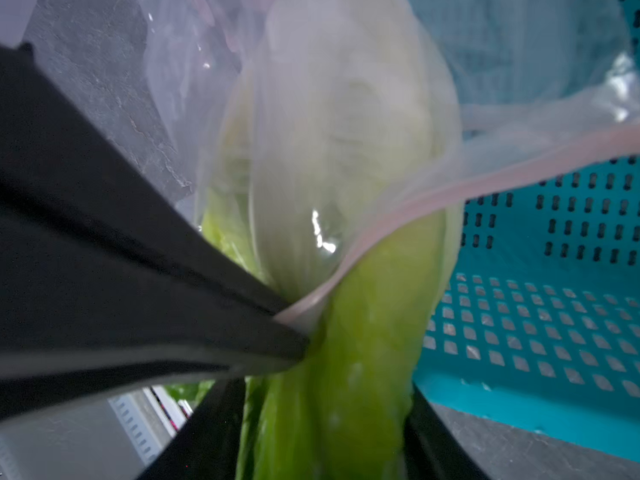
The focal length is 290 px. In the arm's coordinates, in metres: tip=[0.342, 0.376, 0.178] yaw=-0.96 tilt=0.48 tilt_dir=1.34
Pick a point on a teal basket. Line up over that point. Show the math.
Teal basket: at (572, 340)
Going straight down, the gripper lands at: (311, 381)
Gap right in the image ≈ 0.113 m
Gap up in the image ≈ -0.017 m (measured in the arm's xy plane; from this camera angle, the point appears above the landing spot)
Image right, in the arm's axes = (cos(yaw), sin(yaw)) = (cos(-0.96), sin(-0.96)) = (0.574, -0.819)
Image up, in the arm's axes = (-sin(yaw), cos(yaw)) = (0.819, 0.574)
Move = gap right × image right + gap up × image up = 0.113 × (0.574, -0.819) + (-0.017) × (0.819, 0.574) = (0.051, -0.102) m
Target = tip + move = (0.342, 0.376) + (0.051, -0.102) = (0.393, 0.274) m
Length of the move = √(0.051² + (-0.102)²) = 0.114 m
Already lined up (within 0.02 m)? 0.114 ≥ 0.02, so no
